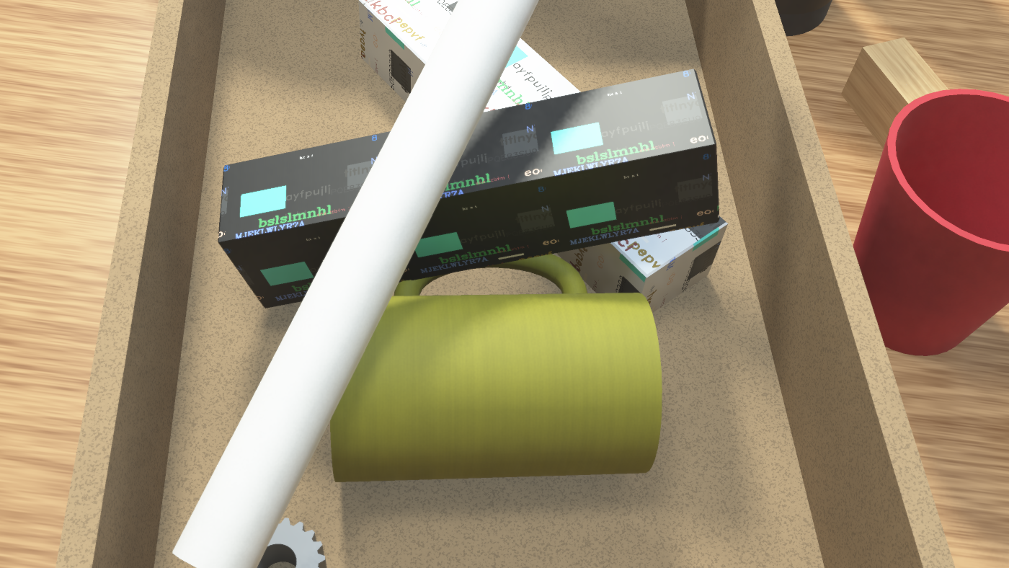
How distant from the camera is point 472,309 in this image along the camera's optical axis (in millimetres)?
367

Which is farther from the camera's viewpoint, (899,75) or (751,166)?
(899,75)

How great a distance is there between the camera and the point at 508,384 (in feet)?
1.158

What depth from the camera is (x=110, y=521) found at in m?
0.316

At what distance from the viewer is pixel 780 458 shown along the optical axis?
41.3cm

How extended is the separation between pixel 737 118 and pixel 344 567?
262mm

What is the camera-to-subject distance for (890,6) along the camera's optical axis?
0.583 metres

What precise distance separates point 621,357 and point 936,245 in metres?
0.126

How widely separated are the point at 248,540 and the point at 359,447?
5.2 centimetres

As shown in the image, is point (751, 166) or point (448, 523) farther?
point (751, 166)

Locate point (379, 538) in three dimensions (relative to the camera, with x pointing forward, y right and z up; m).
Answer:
(0.383, -0.045, -0.092)

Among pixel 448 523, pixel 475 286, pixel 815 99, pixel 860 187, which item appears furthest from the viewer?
pixel 815 99

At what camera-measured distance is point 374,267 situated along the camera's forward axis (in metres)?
0.333

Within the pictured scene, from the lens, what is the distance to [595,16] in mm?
555

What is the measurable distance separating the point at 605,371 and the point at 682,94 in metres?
0.103

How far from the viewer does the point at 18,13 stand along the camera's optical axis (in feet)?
1.737

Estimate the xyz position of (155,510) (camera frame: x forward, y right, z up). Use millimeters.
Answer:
(374, -123, -80)

